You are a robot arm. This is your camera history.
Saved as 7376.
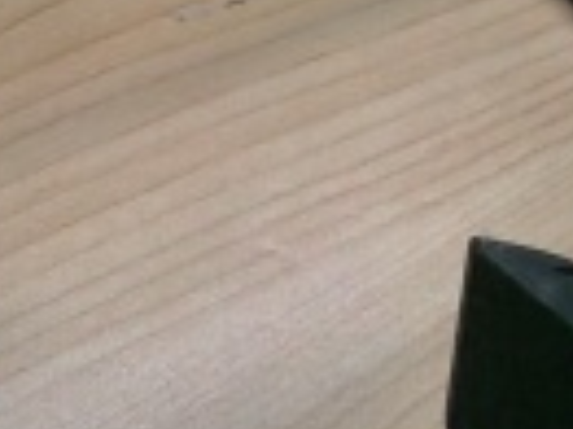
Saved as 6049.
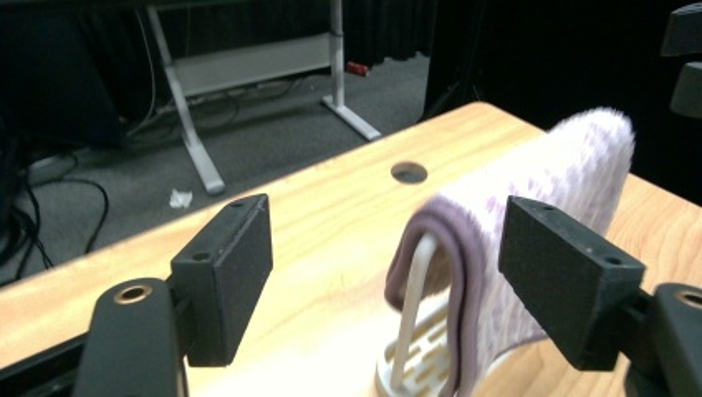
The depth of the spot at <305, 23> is 1.931 m.
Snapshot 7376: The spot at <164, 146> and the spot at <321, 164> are 0.027 m apart.
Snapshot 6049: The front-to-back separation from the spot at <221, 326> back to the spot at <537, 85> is 1.235 m.
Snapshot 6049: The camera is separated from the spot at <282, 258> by 0.368 m.
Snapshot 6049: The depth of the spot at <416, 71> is 2.350 m.
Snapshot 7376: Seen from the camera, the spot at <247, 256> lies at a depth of 0.151 m.
